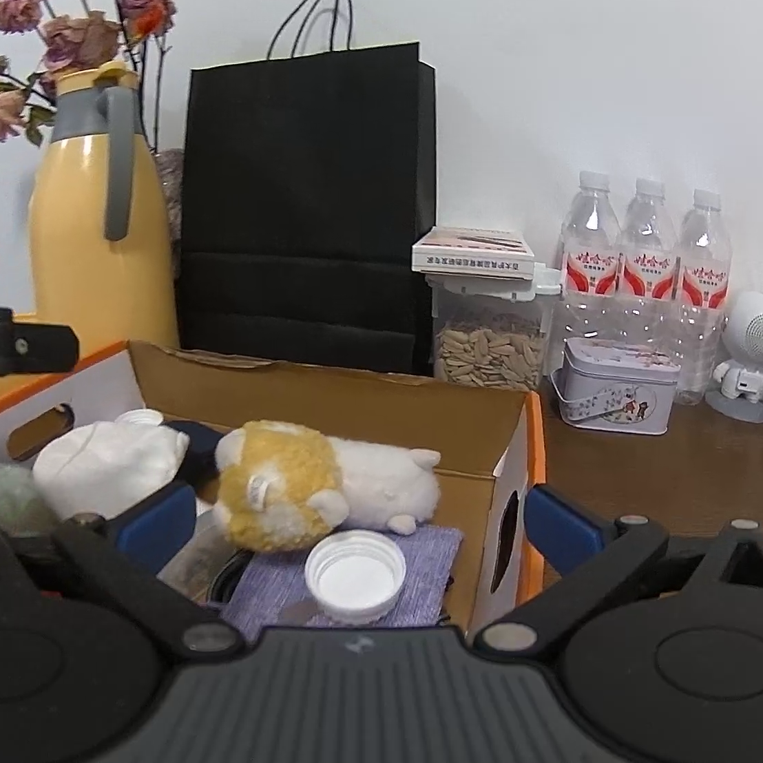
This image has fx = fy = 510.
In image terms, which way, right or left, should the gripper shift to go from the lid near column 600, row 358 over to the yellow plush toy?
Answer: Left
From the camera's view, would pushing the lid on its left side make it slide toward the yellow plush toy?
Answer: No
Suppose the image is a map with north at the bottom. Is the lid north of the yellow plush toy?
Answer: No
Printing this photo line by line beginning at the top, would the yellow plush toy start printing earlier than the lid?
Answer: No
